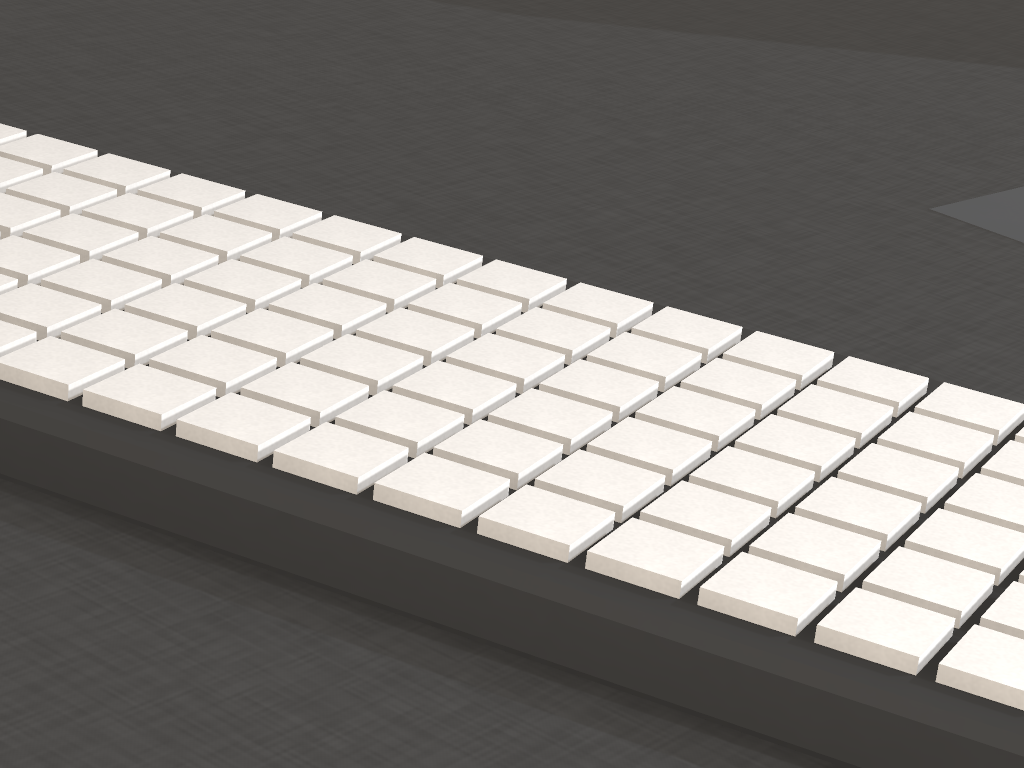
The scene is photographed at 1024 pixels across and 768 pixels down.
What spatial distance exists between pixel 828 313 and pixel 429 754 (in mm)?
222

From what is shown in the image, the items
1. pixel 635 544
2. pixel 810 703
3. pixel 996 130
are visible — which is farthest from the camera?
pixel 996 130

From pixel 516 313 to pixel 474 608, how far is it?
0.110 meters

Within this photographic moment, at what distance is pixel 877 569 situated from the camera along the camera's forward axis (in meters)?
0.406

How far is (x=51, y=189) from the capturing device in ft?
1.759

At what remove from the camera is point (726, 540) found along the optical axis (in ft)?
1.348

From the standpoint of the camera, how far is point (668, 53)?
2.520ft

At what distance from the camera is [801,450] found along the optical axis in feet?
1.470

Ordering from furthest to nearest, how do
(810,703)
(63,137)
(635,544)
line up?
(63,137)
(635,544)
(810,703)

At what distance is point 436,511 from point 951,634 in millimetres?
82

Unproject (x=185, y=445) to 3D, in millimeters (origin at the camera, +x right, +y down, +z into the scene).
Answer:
(-53, 10, 430)

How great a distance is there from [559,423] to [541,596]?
2.28 inches

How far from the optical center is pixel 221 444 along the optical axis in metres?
0.429

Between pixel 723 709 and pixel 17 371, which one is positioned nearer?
pixel 723 709

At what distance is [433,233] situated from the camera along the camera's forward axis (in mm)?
590

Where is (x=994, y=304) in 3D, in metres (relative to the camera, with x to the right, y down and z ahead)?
(0.108, -0.018, 0.585)

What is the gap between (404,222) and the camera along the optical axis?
1.952ft

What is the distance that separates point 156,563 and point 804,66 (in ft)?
1.306

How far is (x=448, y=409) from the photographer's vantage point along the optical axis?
1.483 feet

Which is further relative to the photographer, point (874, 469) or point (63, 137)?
point (63, 137)

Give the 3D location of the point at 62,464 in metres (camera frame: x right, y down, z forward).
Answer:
(-0.074, 0.013, 0.434)

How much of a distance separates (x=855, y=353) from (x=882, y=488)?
11.1 centimetres
